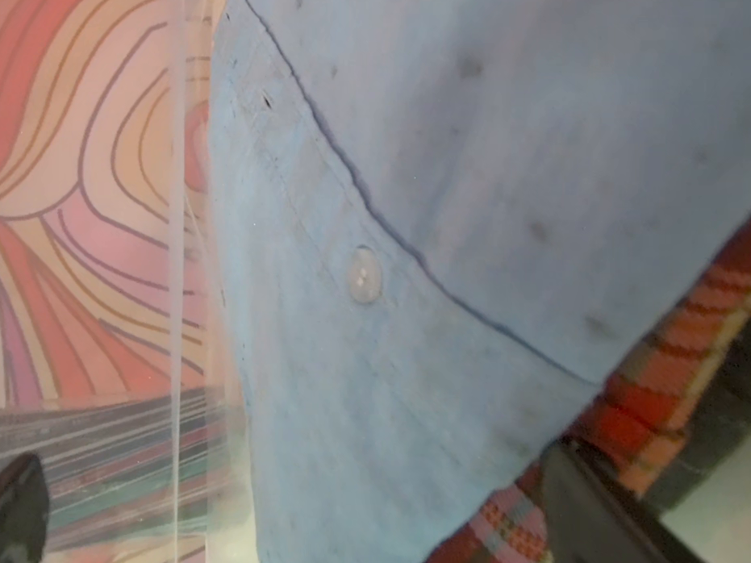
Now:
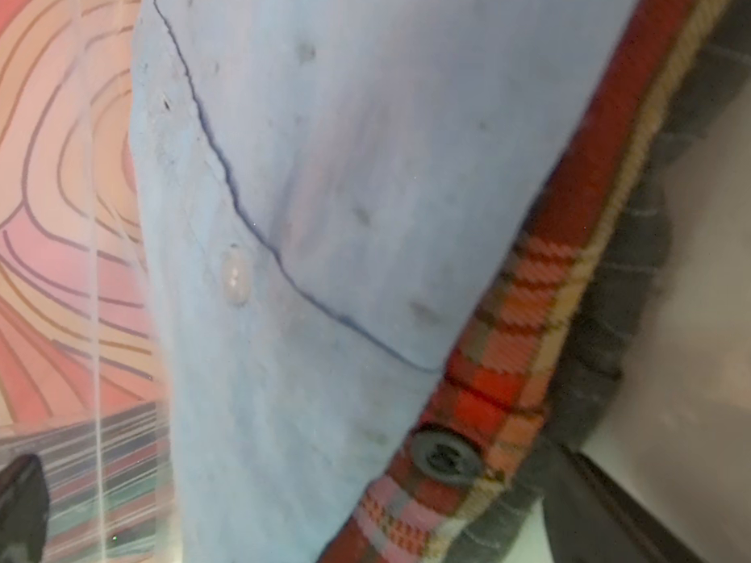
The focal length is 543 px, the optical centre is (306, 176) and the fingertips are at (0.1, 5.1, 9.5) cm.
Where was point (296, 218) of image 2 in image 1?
[448, 225]
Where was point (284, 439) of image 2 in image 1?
[409, 437]
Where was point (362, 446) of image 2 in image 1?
[500, 452]
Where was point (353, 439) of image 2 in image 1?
[492, 444]
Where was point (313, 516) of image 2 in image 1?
[434, 513]
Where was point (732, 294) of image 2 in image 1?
out of view
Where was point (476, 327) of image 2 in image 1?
[640, 347]
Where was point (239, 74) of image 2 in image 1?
[375, 81]
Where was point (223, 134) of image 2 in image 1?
[346, 137]
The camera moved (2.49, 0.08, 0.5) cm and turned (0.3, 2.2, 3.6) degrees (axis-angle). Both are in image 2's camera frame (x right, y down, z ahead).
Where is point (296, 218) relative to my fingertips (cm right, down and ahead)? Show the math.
Match in image 1: (448, 225)
Lens distortion: small
With the camera's turn undone = (448, 225) rotated by (-0.3, -2.2, -3.6) degrees = (429, 219)
Disparity in x = 429 − 296 = 133 px
Pixels from centre = 429 − 306 = 123 px
Depth = (focal length × move right − pixels from centre × move ahead) ÷ disparity = (543 × 2.49 − 123 × 0.5) ÷ 133 = (1352.07 − 61.5) ÷ 133 = 1290.57 ÷ 133 = 9.7 cm
Right of the camera = (x − centre x) × depth ÷ focal length = (296 − 306) × 9.7 ÷ 543 = -0.2 cm
Down from the camera = (y − centre y) × depth ÷ focal length = (218 − 176) × 9.7 ÷ 543 = 0.8 cm
Offset = (right, down, depth) − fingertips = (-0.2, 0.8, 9.7) − (0.1, 5.1, 9.5) = (-0.3, -4.3, 0.2) cm
Between the fingers? no
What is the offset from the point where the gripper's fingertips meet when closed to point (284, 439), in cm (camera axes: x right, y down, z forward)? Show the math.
Match in image 1: (409, 437)
Lens distortion: small
With the camera's turn undone = (409, 437) rotated by (-0.3, -2.2, -3.6) degrees = (404, 432)
Disparity in x = 404 − 284 = 120 px
Pixels from centre = 404 − 306 = 98 px
Depth = (focal length × move right − pixels from centre × move ahead) ÷ disparity = (543 × 2.49 − 98 × 0.5) ÷ 120 = (1352.07 − 49) ÷ 120 = 1303.07 ÷ 120 = 10.9 cm
Right of the camera ≈ -0.4 cm
Down from the camera ≈ 4.9 cm
Offset = (right, down, depth) − fingertips = (-0.4, 4.9, 10.9) − (0.1, 5.1, 9.5) = (-0.5, -0.2, 1.4) cm
Between the fingers? maybe
